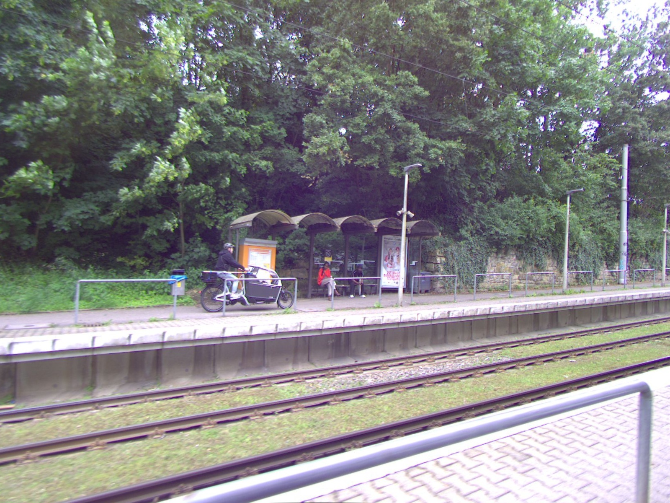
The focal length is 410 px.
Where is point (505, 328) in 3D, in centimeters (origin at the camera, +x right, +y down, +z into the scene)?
(596, 260, 1459)

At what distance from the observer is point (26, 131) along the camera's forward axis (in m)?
10.5

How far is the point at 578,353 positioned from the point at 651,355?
5.18 feet

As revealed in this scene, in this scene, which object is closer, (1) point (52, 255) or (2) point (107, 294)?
(2) point (107, 294)

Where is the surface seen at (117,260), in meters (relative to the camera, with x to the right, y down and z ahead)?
(-8.10, 0.32, 15.10)

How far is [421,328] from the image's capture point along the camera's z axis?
12.5 metres

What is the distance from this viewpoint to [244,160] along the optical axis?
14.4 meters

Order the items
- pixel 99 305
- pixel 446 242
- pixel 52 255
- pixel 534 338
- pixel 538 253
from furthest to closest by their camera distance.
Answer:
pixel 538 253, pixel 446 242, pixel 52 255, pixel 534 338, pixel 99 305

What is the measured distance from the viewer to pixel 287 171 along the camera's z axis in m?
18.5

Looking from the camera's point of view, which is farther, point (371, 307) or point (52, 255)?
point (52, 255)

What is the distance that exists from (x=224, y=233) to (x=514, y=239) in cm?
1332

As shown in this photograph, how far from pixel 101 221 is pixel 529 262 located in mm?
18442

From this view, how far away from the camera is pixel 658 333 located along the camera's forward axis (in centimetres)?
1411

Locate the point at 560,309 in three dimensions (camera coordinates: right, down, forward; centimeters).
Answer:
(888, 219, 1648)

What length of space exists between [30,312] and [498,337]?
514 inches

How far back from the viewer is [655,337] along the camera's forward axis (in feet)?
44.1

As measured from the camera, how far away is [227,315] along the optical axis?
393 inches

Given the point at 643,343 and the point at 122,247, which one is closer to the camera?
the point at 643,343

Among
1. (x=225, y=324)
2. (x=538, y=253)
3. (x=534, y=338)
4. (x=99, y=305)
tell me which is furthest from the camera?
(x=538, y=253)

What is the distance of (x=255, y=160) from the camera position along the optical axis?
550 inches

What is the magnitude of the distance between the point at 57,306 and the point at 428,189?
14.1m

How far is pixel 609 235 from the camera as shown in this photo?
77.3 ft

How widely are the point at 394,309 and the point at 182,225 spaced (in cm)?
882
